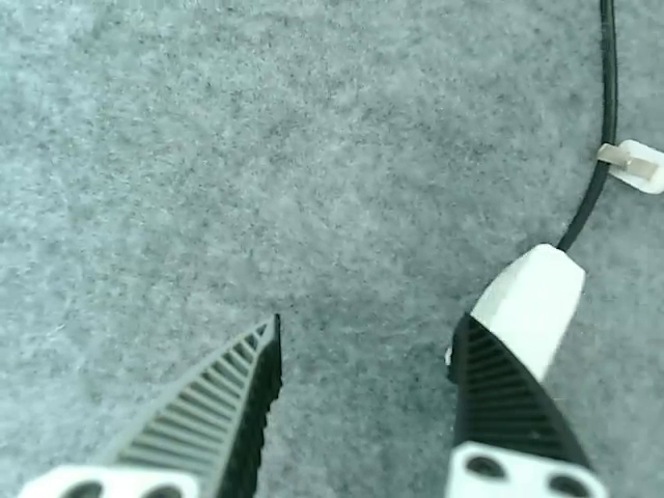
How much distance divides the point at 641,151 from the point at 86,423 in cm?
22.2

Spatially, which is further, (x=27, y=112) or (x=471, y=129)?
(x=471, y=129)

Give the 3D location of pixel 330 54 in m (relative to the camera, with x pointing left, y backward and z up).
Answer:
(0.000, -0.180, 0.075)

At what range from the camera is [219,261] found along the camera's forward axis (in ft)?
0.54

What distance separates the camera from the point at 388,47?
0.604 ft

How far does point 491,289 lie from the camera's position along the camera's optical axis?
0.559 ft

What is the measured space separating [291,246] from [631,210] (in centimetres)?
14.2

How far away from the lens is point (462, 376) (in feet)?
0.33

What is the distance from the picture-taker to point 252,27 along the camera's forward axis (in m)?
0.18

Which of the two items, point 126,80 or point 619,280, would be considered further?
point 619,280

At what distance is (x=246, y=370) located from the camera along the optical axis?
0.10m

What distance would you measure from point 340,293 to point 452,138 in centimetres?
7.6

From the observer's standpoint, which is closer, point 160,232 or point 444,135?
point 160,232

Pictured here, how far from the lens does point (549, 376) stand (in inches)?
7.06

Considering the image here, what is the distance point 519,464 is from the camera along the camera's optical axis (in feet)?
0.24

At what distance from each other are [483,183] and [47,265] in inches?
6.28

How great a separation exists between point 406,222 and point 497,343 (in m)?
0.07

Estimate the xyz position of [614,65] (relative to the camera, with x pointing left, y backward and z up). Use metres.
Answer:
(-0.122, -0.200, 0.079)

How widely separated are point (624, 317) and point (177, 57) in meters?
0.20

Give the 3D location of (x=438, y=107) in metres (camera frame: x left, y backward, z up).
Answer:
(-0.043, -0.185, 0.056)

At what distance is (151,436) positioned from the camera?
84mm
